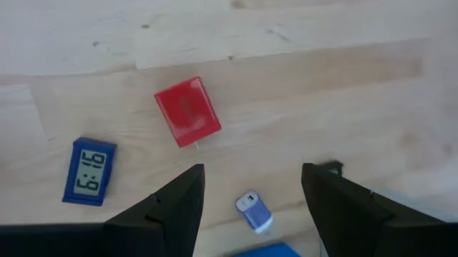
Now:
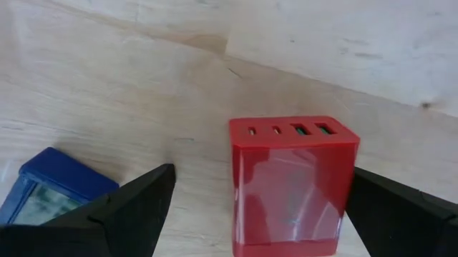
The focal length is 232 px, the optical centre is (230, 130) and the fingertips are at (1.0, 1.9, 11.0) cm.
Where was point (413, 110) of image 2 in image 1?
[226, 61]
